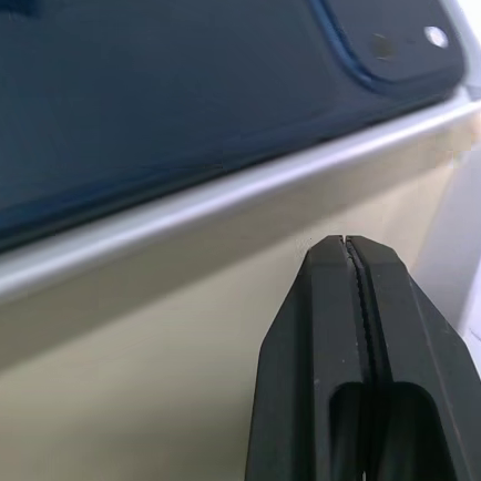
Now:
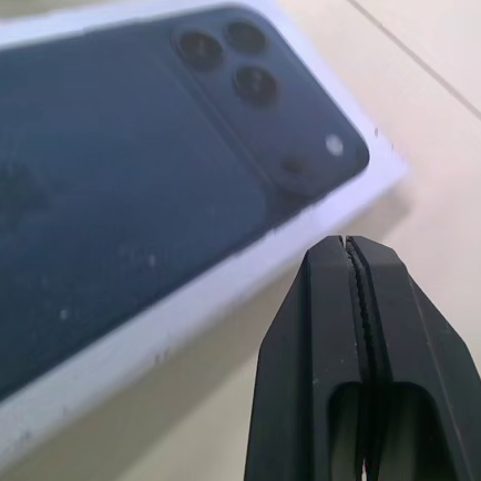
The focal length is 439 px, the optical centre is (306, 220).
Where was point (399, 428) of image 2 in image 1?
on the gripper
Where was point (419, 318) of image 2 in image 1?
on the gripper
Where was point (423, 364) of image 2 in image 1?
on the gripper
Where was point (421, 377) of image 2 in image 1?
on the gripper
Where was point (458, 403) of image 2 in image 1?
on the gripper
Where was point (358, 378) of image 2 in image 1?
on the gripper
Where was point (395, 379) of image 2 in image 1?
on the gripper
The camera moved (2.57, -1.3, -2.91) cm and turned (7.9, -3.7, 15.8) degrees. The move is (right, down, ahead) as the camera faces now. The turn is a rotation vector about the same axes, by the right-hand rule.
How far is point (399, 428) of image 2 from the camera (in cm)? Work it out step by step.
Match in image 1: it moves with the camera, so can't triangulate
Depth ~ 6.1 cm
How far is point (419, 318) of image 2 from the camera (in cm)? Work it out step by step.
Match in image 1: it moves with the camera, so can't triangulate
Depth ~ 6.7 cm
